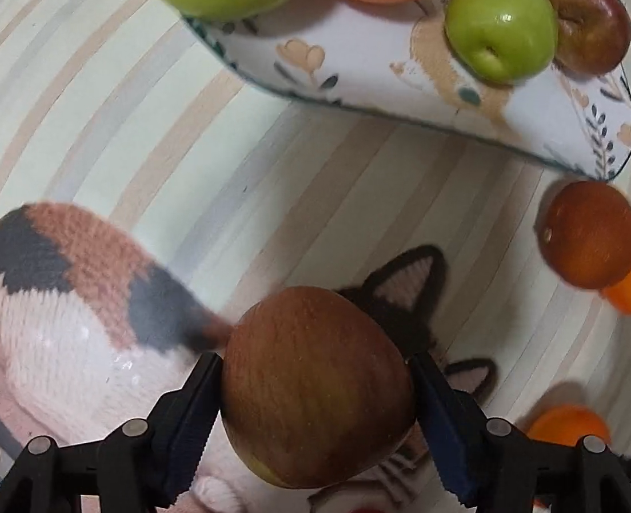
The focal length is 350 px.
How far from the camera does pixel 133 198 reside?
0.437 feet

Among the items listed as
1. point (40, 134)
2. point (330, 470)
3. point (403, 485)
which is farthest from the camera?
point (403, 485)

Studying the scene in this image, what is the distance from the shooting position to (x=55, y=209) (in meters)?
0.127

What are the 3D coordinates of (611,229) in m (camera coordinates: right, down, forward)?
(0.132, -0.013, 0.115)

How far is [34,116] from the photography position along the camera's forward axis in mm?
123

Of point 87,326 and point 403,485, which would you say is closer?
point 87,326

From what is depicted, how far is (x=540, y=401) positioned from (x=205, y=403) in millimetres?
188

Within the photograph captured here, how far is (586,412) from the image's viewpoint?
141mm

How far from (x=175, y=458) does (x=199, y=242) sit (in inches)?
3.52

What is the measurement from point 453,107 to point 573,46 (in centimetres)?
9.2

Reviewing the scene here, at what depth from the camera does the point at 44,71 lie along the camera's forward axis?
0.404 feet

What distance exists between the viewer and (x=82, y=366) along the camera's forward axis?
129mm

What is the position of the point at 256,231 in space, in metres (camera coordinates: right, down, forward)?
(-0.024, -0.010, 0.141)

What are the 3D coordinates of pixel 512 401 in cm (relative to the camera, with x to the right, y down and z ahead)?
(11.1, 8.0, 16.2)

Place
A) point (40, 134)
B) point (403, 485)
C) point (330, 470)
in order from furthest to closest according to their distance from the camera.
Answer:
1. point (403, 485)
2. point (40, 134)
3. point (330, 470)

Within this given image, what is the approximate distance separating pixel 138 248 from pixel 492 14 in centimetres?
17.8

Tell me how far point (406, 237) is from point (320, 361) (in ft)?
0.269

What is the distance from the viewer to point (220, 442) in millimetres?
138

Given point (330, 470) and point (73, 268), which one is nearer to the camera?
point (330, 470)

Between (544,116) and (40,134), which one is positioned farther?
(544,116)

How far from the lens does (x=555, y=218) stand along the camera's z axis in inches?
5.45

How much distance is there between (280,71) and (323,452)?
0.433ft

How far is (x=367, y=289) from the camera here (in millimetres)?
148
